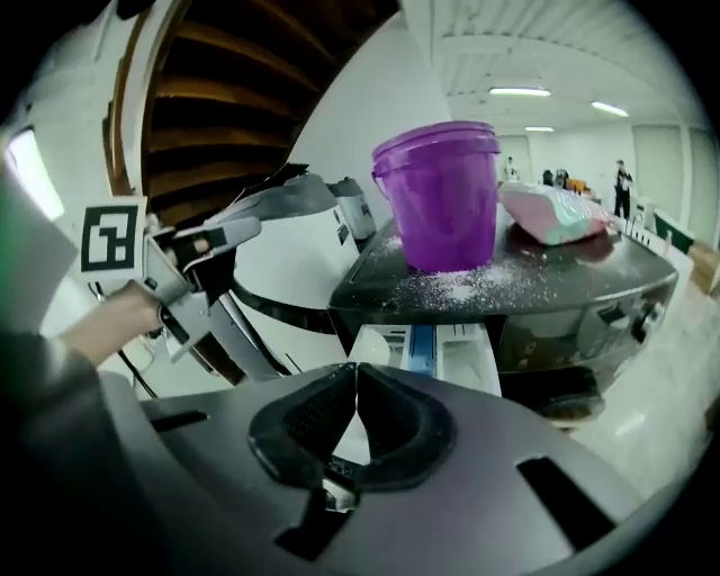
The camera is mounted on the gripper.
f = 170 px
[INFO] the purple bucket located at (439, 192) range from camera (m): 0.154
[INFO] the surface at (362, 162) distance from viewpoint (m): 1.268
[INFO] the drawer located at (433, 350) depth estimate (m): 0.180
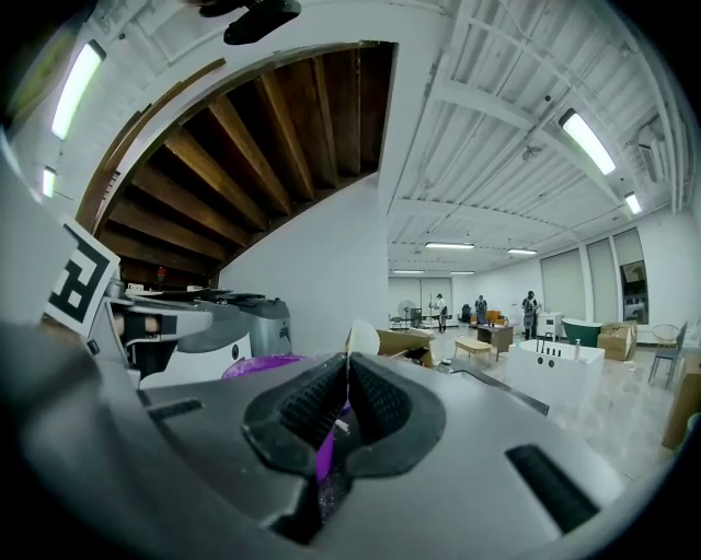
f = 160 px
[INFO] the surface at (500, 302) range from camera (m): 3.708
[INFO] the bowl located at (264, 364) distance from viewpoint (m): 0.245
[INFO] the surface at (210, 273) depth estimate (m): 1.483
